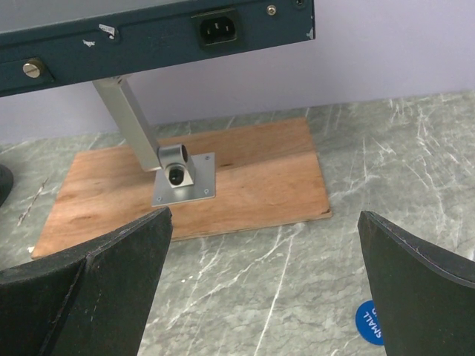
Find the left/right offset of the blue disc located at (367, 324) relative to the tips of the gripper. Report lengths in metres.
right by 0.110 metres
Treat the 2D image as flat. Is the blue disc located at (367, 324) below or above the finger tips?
below
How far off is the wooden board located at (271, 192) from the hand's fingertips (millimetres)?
346 millimetres
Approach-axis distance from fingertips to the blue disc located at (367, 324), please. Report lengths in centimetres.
2.5 centimetres
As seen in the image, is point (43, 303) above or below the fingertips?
below
